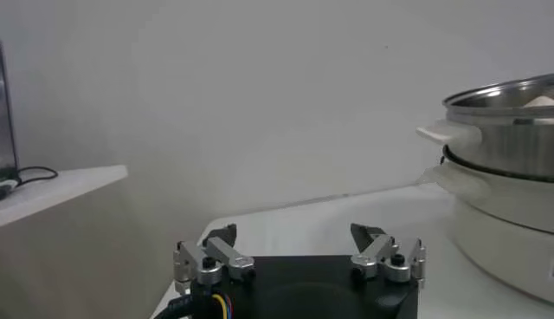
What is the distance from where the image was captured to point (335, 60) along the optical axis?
2.007 ft

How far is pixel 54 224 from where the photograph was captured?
76.9 cm

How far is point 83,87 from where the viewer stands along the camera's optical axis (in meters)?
0.661

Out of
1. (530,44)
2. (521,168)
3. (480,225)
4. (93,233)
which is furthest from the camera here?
(93,233)

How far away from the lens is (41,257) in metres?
0.800

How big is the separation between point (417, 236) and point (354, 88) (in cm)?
32.9

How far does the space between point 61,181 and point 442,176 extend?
0.549 meters

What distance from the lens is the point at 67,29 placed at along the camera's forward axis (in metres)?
0.628

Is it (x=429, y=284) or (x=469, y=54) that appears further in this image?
(x=469, y=54)

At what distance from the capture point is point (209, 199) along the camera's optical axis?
722 millimetres

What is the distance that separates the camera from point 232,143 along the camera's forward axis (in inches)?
26.66

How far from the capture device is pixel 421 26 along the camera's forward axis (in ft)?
1.913

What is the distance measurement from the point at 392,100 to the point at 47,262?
3.353 ft

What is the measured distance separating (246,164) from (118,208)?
0.368m

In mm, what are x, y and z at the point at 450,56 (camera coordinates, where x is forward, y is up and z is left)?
(596, 222, -361)

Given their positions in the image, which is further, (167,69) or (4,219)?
(167,69)

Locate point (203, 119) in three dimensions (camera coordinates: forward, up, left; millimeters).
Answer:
(665, 100, 178)

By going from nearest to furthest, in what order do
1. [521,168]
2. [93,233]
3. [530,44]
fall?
[521,168] → [530,44] → [93,233]

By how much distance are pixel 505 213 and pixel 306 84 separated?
17.17 inches

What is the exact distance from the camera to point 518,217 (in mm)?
299

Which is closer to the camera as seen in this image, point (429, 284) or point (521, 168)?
point (521, 168)

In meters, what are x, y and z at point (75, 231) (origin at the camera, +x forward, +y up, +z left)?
(0.770, -0.188, 0.558)

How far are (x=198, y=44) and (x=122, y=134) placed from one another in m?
0.287
